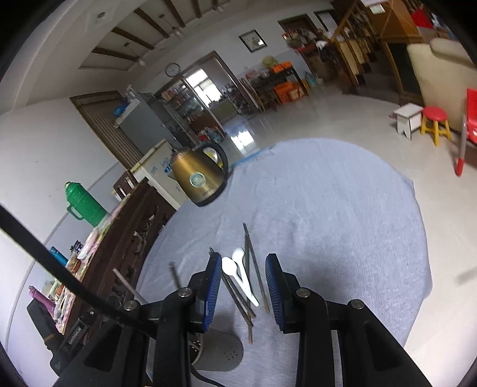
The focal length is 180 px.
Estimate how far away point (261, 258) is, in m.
0.36
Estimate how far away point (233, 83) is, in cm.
377.7
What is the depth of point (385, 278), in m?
0.19
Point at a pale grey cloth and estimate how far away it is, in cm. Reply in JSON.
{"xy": [338, 215], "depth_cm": 32.0}
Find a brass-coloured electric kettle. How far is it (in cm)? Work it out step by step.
Position in the image: (202, 180)
Endpoints: (195, 148), (208, 203)
Size in pixels = √((208 - 195)² + (203 - 148)²) = 57 px
Actual size ≈ 20.8 cm
Depth = focal length × actual size / size in pixels = 180 × 20.8 / 57 = 65.7 cm
